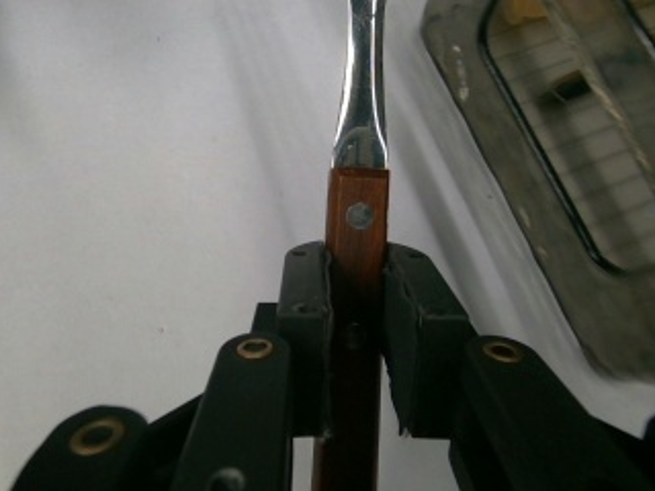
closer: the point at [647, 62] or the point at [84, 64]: point at [647, 62]
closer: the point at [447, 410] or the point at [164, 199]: point at [447, 410]
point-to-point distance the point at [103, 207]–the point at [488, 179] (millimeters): 140
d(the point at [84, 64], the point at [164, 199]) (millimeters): 68
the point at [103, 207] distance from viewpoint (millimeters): 158
